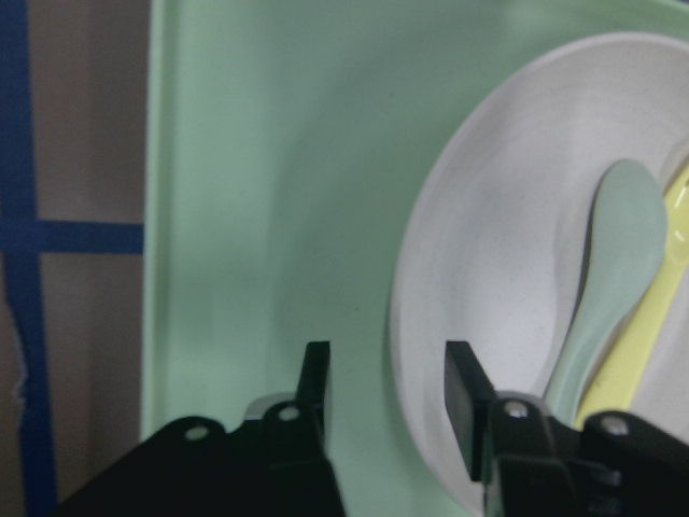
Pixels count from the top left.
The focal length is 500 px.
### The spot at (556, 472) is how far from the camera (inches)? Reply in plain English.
Along the camera's viewing axis, the spot at (556, 472) is 3.5in out.

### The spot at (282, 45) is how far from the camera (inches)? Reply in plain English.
Along the camera's viewing axis, the spot at (282, 45) is 7.0in out.

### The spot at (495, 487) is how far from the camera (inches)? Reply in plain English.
Along the camera's viewing axis, the spot at (495, 487) is 3.6in out.

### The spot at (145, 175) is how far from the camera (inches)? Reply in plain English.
Along the camera's viewing axis, the spot at (145, 175) is 6.8in out.

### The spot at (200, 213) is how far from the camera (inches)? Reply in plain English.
Along the camera's viewing axis, the spot at (200, 213) is 7.1in out.

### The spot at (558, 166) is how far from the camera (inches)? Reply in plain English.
Along the camera's viewing axis, the spot at (558, 166) is 8.2in out.

